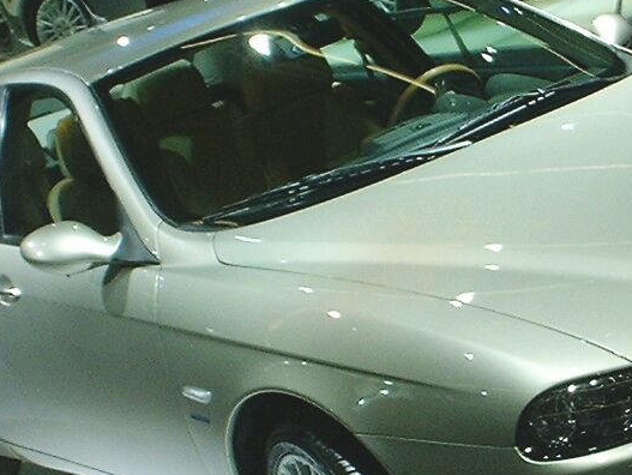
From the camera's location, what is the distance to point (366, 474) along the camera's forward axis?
3.13m

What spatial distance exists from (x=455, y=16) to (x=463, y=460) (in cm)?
199

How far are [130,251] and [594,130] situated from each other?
1.12 metres

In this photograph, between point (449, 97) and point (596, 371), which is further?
point (449, 97)

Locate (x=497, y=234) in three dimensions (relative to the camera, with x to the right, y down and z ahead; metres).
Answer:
(0.37, -0.01, 3.24)

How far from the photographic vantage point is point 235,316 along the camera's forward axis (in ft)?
11.3

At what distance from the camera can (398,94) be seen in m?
4.28

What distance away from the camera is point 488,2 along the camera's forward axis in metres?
4.58

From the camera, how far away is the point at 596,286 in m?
2.93

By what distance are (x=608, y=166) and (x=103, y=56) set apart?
1524 millimetres

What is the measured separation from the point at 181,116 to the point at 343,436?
123 centimetres

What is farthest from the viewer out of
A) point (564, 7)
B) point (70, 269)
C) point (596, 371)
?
point (564, 7)

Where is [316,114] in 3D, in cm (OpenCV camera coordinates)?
(0, -31, 412)

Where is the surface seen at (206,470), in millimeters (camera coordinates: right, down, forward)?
(-251, 538, 3702)

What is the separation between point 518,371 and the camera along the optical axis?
2796 mm

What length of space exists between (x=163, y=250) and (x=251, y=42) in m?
0.80

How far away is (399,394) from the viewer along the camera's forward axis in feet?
9.77

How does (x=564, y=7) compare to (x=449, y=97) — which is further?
(x=564, y=7)

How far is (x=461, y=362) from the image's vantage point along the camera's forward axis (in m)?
2.88

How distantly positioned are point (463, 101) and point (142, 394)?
114 cm

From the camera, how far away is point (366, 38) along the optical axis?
448 cm

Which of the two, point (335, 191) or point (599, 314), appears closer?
point (599, 314)

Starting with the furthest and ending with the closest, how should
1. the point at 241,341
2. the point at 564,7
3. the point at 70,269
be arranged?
the point at 564,7, the point at 70,269, the point at 241,341
